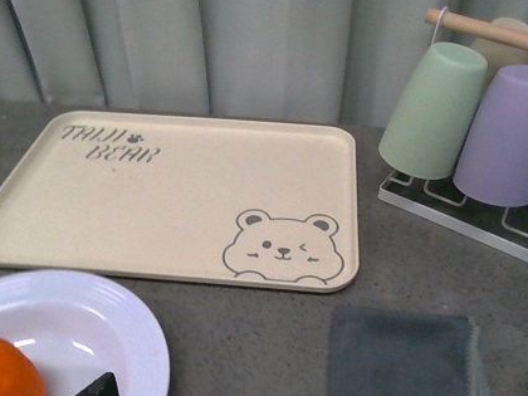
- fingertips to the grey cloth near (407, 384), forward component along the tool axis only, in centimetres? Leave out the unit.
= 21.3
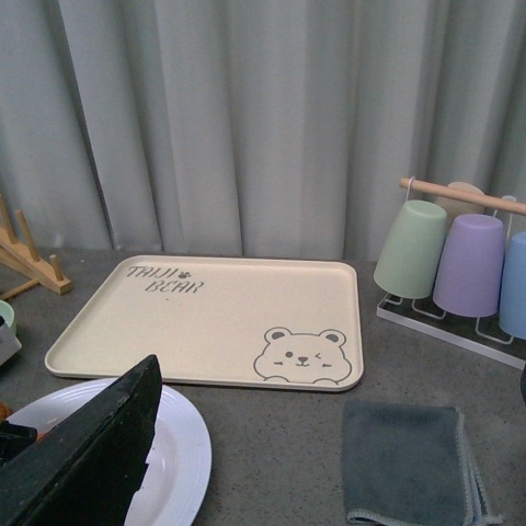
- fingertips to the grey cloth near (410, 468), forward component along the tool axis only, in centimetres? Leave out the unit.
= 17.5
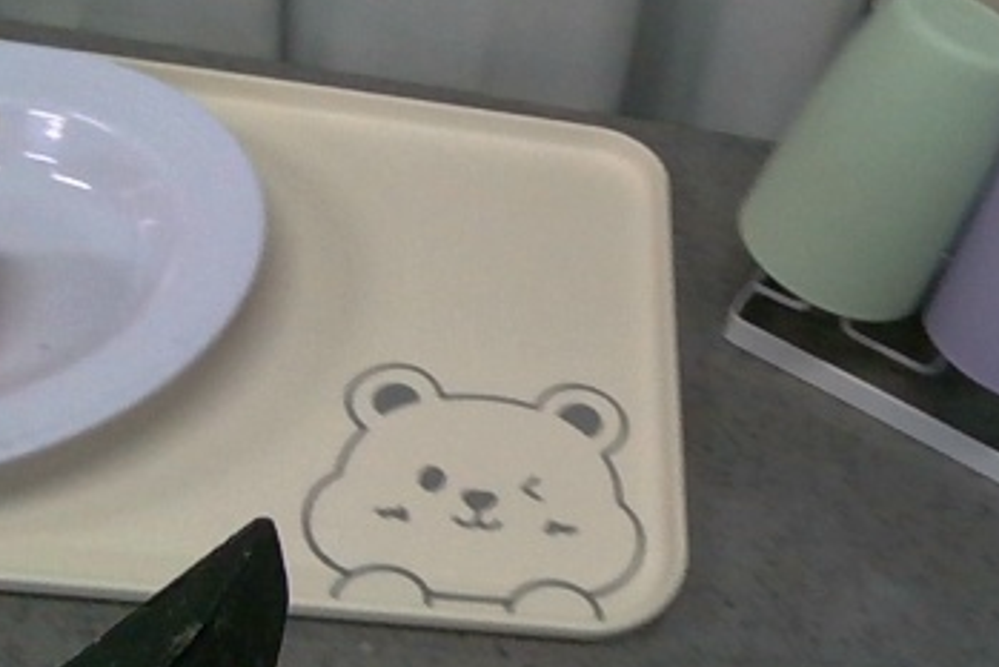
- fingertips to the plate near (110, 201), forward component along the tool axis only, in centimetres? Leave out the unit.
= 34.8
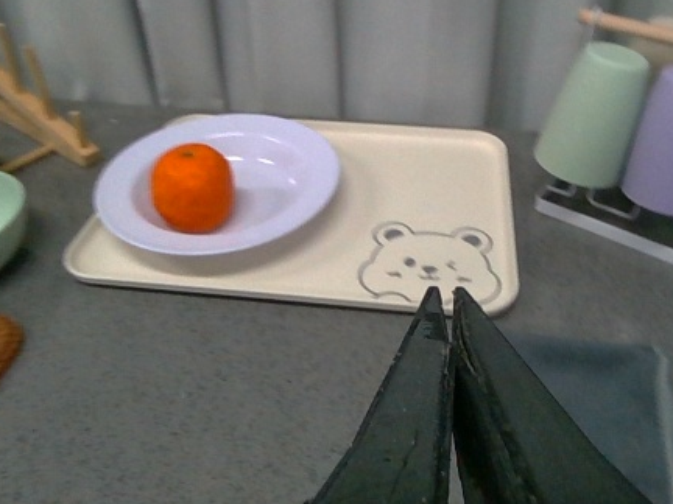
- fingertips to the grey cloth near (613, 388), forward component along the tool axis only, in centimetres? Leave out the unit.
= 20.6
